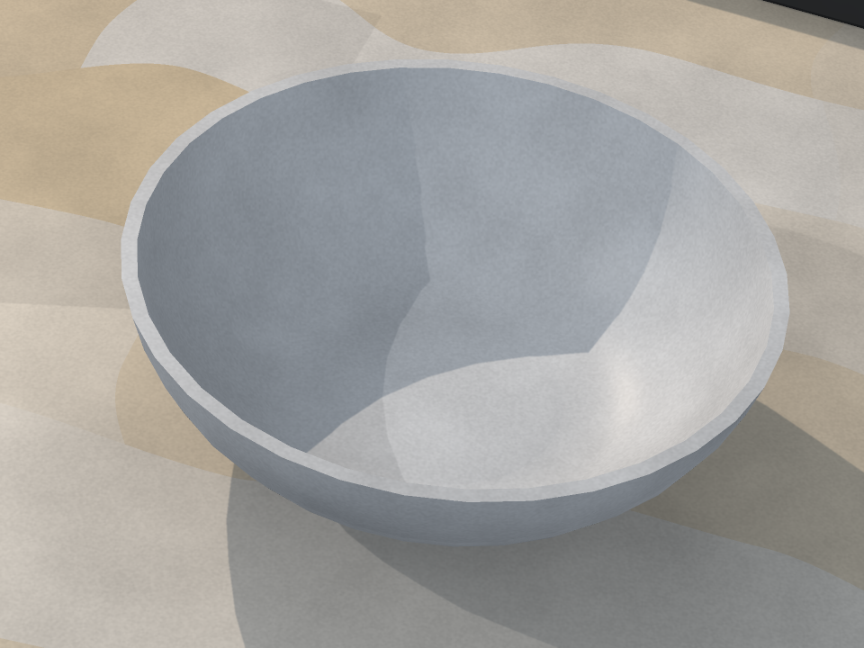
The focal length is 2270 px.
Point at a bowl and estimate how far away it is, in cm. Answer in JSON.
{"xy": [453, 298], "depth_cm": 47.9}
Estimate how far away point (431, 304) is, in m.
0.48
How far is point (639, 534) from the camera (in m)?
0.44
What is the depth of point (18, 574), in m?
0.42
